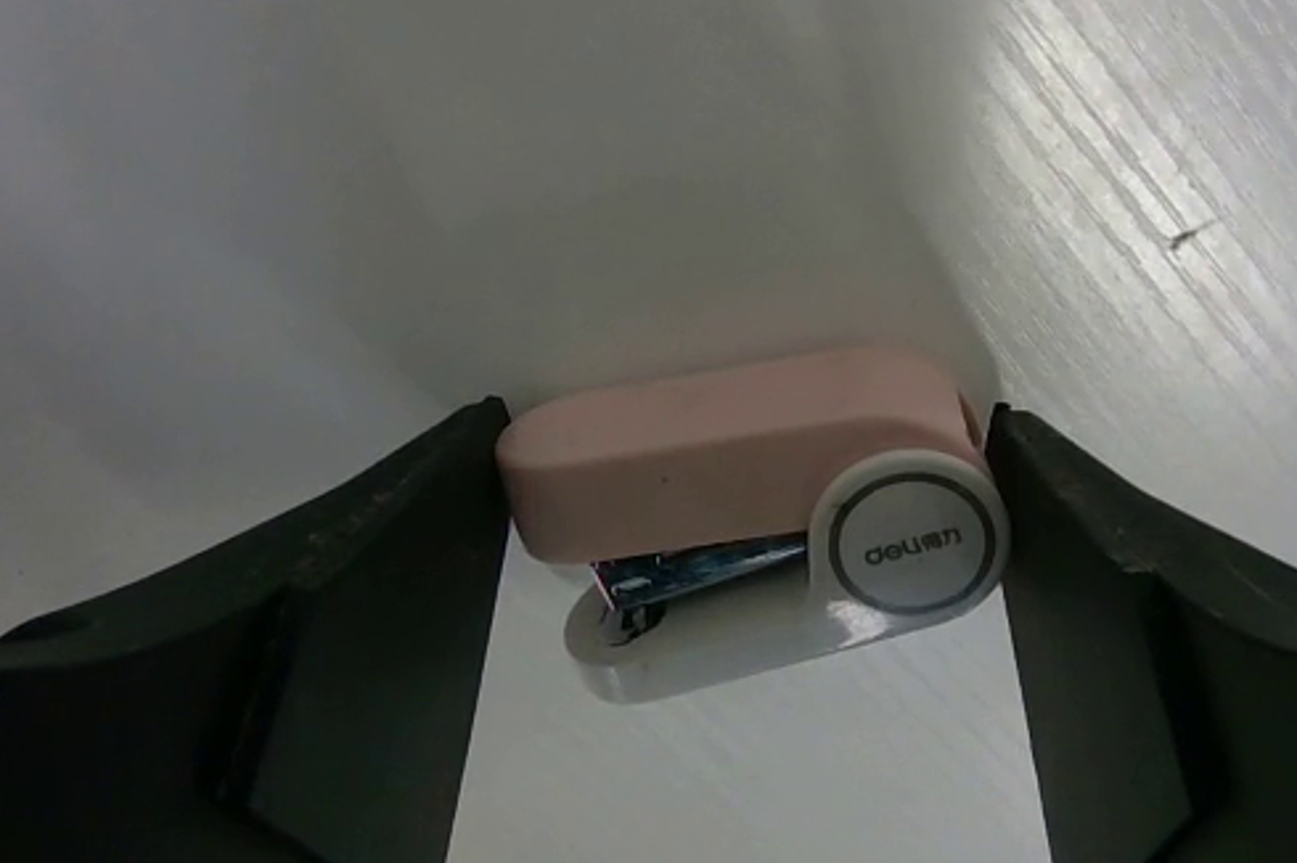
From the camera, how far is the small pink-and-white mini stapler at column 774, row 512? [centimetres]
13.1

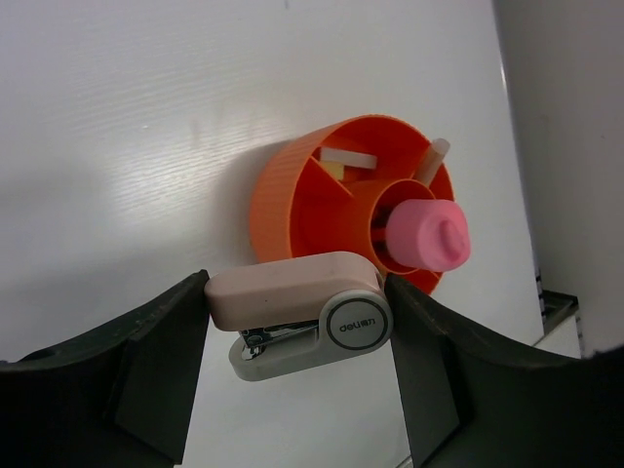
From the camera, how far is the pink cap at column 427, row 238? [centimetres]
20.9

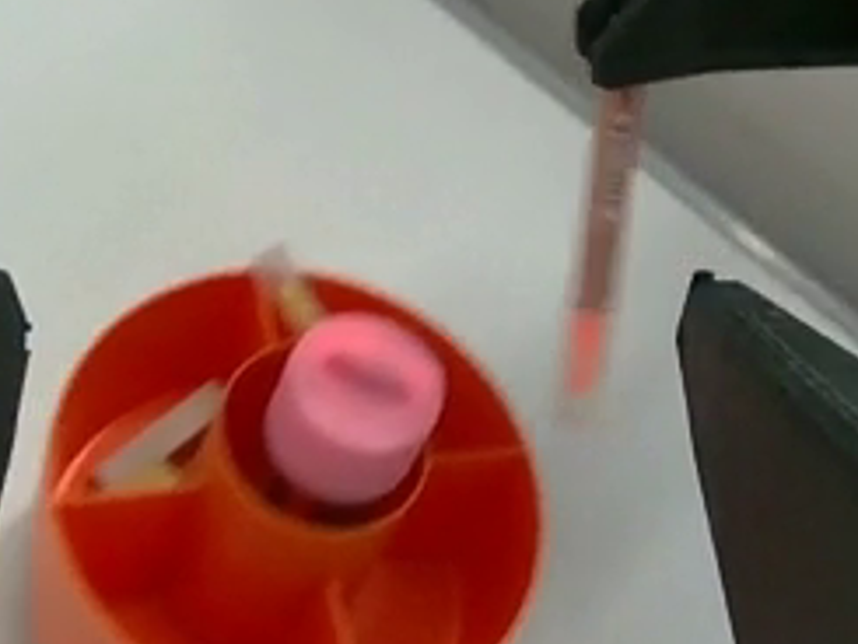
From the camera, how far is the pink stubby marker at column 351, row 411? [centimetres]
35.1

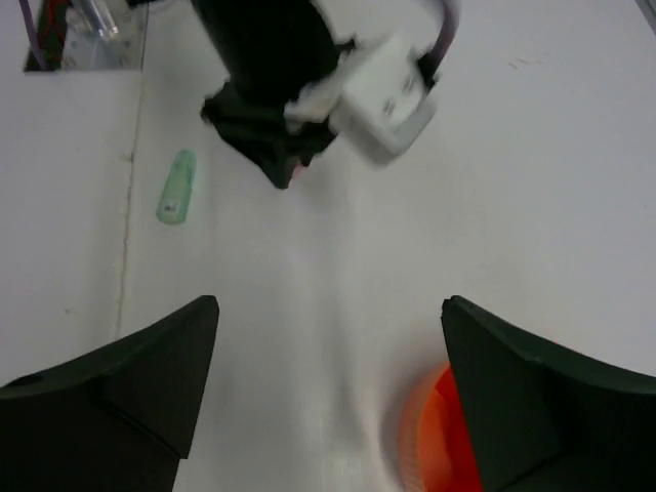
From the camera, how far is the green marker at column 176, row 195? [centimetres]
40.3

